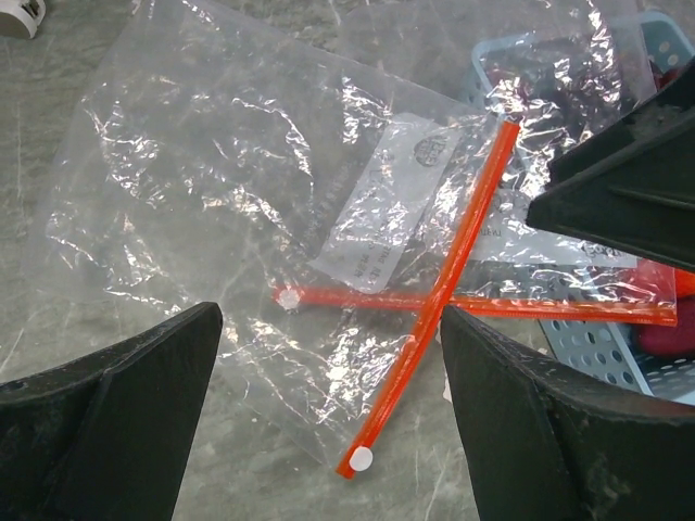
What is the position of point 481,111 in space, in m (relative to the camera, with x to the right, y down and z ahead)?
(0.098, -0.110, 0.306)

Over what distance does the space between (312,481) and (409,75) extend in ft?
1.211

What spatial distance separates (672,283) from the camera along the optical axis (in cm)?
26.0

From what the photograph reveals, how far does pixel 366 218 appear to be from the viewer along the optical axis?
1.022 feet

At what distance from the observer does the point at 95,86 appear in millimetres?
362

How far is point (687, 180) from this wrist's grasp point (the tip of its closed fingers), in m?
0.139

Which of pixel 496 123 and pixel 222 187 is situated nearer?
pixel 496 123

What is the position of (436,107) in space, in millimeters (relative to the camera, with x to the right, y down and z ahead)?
(66, -114, 309)

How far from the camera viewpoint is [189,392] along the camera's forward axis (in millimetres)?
119

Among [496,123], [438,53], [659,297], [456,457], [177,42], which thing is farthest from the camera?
[438,53]

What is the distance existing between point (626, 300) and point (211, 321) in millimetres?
256

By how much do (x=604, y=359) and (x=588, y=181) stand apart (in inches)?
6.78

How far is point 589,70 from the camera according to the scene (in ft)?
0.987

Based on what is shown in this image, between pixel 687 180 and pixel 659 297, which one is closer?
pixel 687 180

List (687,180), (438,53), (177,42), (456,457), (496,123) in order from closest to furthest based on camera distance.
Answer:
(456,457) → (687,180) → (496,123) → (177,42) → (438,53)

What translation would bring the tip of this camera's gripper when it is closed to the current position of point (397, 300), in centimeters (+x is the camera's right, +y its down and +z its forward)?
(3.5, 0.7, 15.2)

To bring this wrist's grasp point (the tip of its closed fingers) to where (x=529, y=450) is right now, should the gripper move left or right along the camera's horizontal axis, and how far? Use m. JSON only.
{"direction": "right", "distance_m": 0.029}

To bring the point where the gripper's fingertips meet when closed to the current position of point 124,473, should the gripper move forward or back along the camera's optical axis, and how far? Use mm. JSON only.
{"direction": "back", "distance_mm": 63}

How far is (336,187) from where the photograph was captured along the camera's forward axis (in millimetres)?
366

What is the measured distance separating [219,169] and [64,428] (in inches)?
12.28

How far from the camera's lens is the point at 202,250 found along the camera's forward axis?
331 mm

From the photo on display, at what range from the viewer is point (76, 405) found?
2.77 inches

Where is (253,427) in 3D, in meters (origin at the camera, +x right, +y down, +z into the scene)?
(-0.065, 0.115, 0.297)

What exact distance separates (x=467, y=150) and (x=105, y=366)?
27.4 centimetres

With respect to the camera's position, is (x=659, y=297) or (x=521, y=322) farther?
(x=521, y=322)

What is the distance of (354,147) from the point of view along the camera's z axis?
14.99 inches

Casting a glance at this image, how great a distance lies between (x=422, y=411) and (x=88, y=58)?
41.0cm
